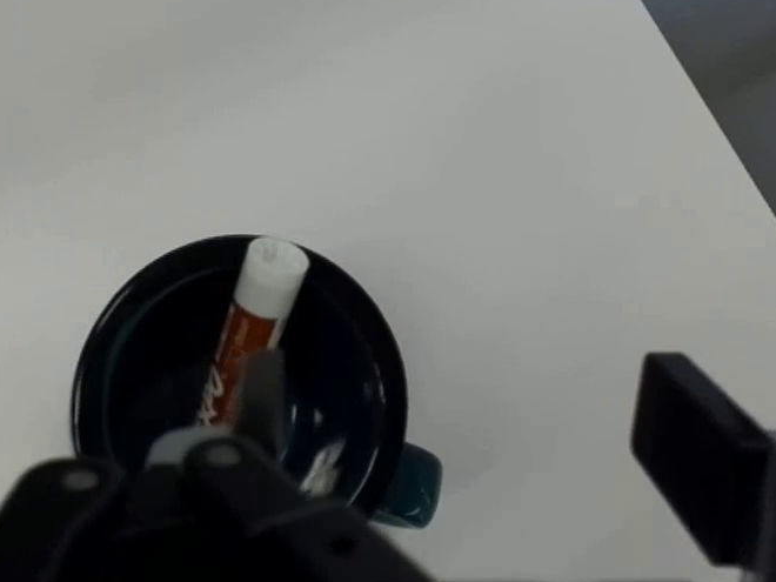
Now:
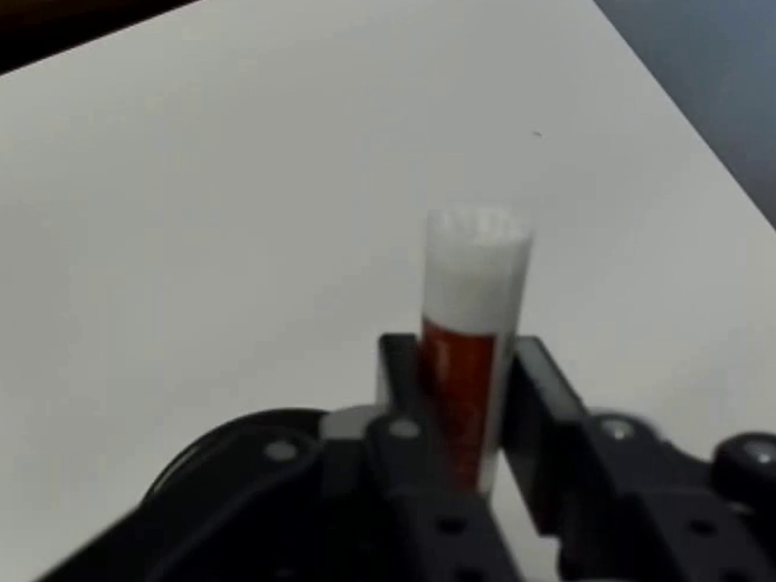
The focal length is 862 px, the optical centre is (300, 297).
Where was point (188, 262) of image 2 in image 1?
[107, 89]
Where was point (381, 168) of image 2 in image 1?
out of view
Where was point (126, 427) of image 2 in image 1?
[51, 264]
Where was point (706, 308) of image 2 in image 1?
[616, 144]
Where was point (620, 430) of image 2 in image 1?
on the gripper
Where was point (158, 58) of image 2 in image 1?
out of view
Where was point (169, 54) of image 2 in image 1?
out of view
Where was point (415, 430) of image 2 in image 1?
on the gripper
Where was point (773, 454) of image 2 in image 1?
on the gripper
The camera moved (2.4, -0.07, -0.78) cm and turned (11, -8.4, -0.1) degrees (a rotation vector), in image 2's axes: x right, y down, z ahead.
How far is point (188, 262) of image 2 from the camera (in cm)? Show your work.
In image 1: (107, 89)
Lens distortion: small
Without the rotation = (107, 89) rotated by (-11, 8.4, 0.1) degrees = (240, 261)
Shift in x = 240 − 188 = 52 px
Pixels from centre = 240 − 300 = -60 px
Depth = (focal length × move right − pixels from centre × move ahead) ÷ shift = (862 × 2.4 − (-60) × (-0.78)) ÷ 52 = (2068.8 − 46.8) ÷ 52 = 2022 ÷ 52 = 38.9 cm
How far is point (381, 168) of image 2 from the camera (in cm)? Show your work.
In image 1: out of view, so can't triangulate
Depth ≈ 41.4 cm
